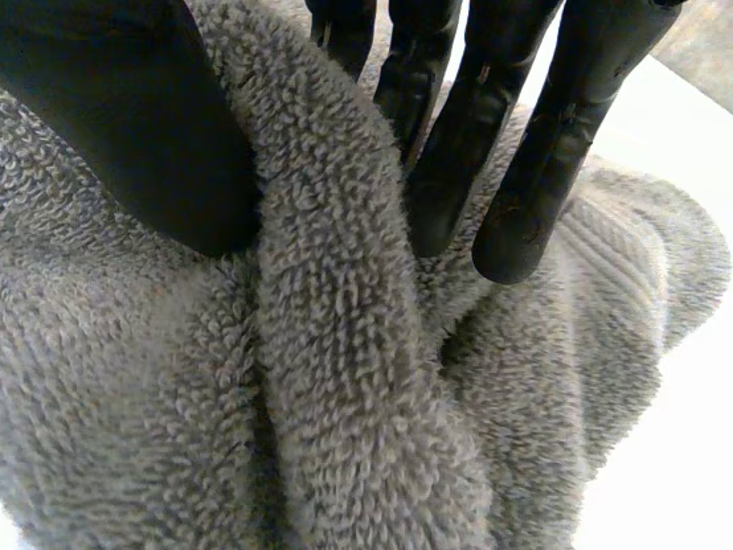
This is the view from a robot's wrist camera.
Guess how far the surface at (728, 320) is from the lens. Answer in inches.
9.6 in.
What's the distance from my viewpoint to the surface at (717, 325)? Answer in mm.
237 mm.
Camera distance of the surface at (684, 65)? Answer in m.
0.608 m.
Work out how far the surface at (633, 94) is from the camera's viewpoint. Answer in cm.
44.9 cm.
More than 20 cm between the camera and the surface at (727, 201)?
Yes.
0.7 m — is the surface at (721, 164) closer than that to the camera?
Yes.
